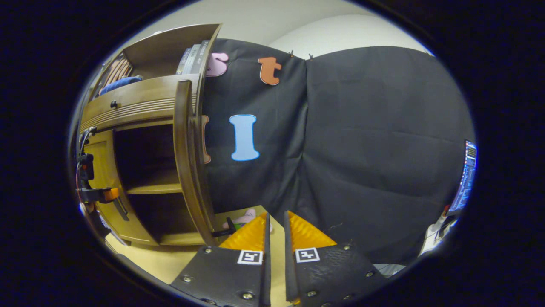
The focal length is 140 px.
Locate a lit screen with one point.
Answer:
(466, 179)

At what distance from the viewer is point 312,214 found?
1.05 m

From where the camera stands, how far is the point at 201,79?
31.0 centimetres

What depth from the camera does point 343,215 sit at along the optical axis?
2.417 ft

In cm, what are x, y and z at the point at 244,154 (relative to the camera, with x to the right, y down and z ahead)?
(-17.4, -1.7, 83.7)

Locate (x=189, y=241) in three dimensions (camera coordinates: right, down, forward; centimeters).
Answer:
(-35.6, 41.2, 39.8)

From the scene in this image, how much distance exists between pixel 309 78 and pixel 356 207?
3.485 ft

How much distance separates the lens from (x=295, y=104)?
2.925 feet

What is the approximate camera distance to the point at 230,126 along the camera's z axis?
0.77 metres

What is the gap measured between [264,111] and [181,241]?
938 mm

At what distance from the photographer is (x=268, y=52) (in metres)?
0.75

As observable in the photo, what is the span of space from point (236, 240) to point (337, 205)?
0.88m

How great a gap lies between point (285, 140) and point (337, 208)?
0.64 metres

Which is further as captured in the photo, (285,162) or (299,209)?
(299,209)

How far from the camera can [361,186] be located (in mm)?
637

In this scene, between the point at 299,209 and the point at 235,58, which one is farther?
the point at 299,209

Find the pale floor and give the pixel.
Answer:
(179, 260)

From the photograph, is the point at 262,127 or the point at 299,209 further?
the point at 299,209

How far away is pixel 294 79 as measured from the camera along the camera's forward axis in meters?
0.87
